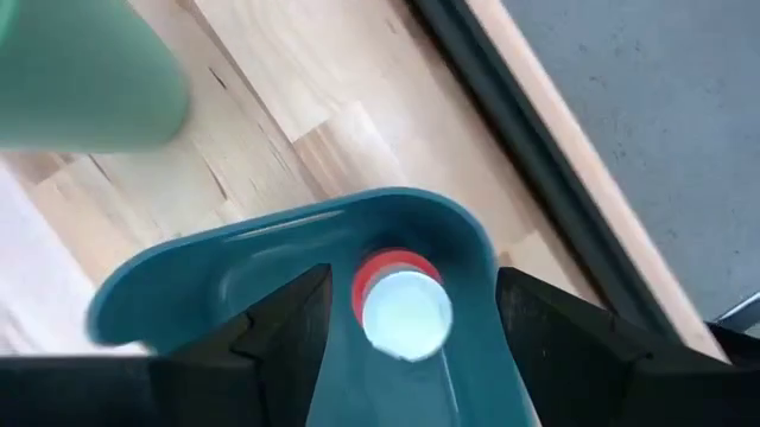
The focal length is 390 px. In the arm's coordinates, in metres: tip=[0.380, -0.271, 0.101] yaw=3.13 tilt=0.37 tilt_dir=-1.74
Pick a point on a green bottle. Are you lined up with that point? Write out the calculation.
Green bottle: at (93, 90)
Going straight down, the gripper lands at: (414, 277)
Offset right in the picture ~ -0.104 m
Offset up in the picture ~ 0.060 m
Picture right, in the arm's axes = (cos(yaw), sin(yaw)) = (cos(3.13), sin(3.13)) = (-1.000, 0.012)
Picture up, in the arm's axes = (-sin(yaw), cos(yaw)) = (-0.012, -1.000)
Move = offset right * picture right + offset up * picture up = -0.104 * (-1.000, 0.012) + 0.060 * (-0.012, -1.000) = (0.103, -0.061) m
Goal = tip + move = (0.380, -0.271) + (0.103, -0.061) = (0.483, -0.332) m
Length of the move = sqrt(0.103**2 + (-0.061)**2) = 0.120 m
Lined up (within 0.02 m)? 0.120 >= 0.02, so no
